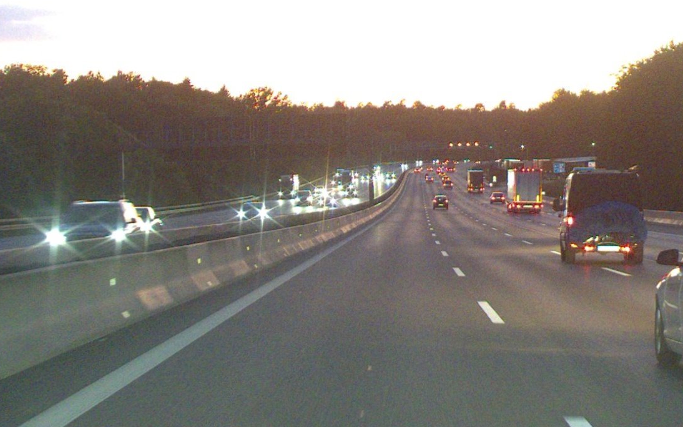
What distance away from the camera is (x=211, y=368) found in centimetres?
1855

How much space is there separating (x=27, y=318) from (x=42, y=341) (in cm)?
26

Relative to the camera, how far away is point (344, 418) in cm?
1453

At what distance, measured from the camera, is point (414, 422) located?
14250mm

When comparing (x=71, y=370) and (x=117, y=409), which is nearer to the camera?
(x=117, y=409)

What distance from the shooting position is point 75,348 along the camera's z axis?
20.8 metres

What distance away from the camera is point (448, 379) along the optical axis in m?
17.7

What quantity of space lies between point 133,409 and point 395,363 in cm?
463

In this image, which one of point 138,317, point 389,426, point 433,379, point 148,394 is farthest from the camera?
point 138,317

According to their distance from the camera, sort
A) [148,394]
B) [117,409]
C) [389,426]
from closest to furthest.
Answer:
1. [389,426]
2. [117,409]
3. [148,394]

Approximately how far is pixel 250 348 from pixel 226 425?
23.2 feet

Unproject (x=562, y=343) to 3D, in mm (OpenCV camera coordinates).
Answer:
(2266, 1321, 21902)

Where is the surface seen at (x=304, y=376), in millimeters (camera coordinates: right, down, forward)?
(-309, 1351, 17833)

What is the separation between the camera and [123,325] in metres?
24.1

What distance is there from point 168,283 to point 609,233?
24.0 meters

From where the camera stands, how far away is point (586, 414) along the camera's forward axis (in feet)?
47.9

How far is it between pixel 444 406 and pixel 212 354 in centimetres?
536

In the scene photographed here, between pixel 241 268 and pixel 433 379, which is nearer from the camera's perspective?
pixel 433 379

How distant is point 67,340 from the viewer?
20.6 m

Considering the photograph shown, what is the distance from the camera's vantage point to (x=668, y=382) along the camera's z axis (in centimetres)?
1717

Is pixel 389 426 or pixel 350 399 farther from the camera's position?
pixel 350 399

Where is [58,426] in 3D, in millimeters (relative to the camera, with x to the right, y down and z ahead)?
(-1843, 1381, 14008)

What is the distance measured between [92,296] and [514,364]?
5.81 metres
